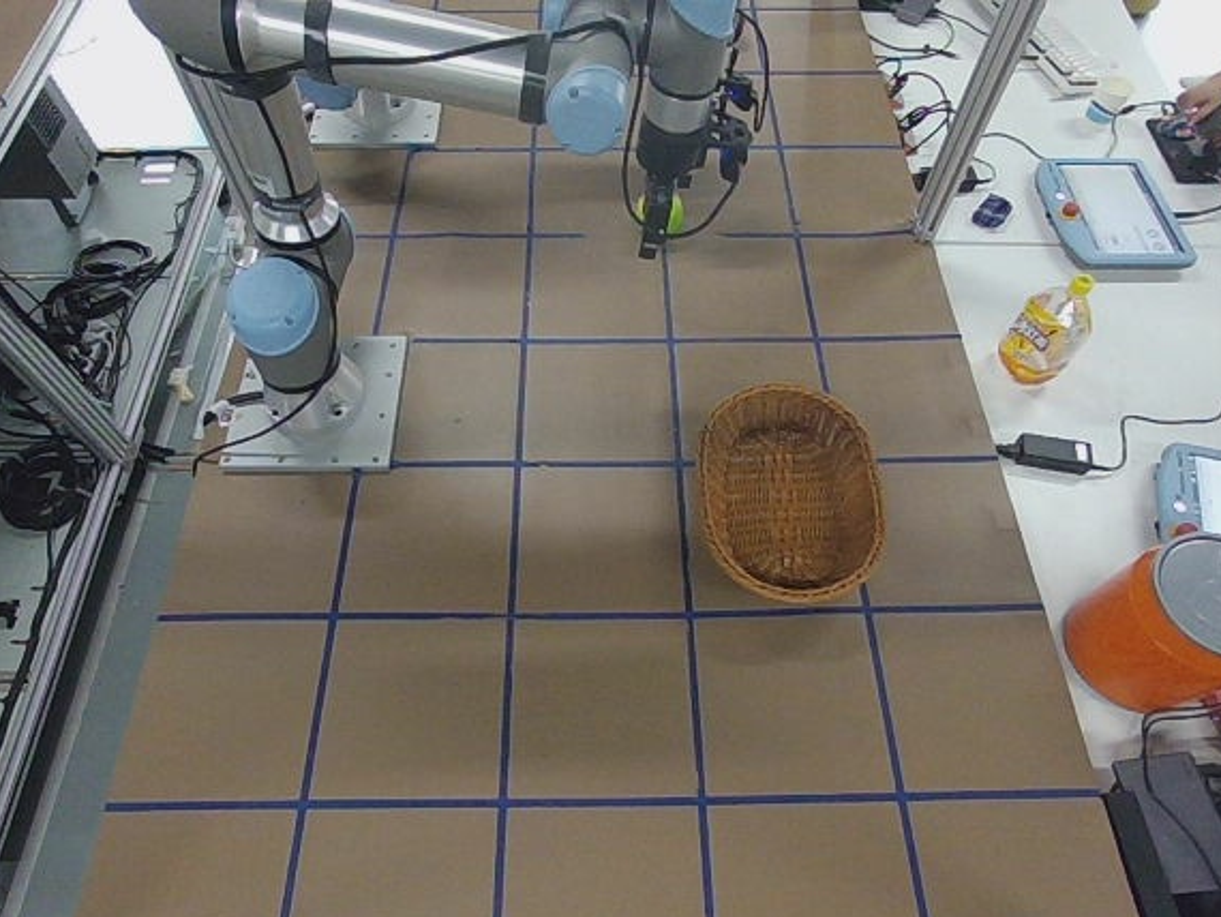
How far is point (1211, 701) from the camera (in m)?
1.044
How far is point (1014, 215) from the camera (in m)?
1.546
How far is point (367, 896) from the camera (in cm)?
89.7
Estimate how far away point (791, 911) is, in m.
0.885
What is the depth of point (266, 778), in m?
0.958
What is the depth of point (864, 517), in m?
1.066
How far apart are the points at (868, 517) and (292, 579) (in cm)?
78.8
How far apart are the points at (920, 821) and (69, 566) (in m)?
1.838
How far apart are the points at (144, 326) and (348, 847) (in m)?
1.806
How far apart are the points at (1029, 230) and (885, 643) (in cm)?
97.4
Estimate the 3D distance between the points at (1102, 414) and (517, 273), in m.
1.010
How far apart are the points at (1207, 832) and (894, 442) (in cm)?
60.3
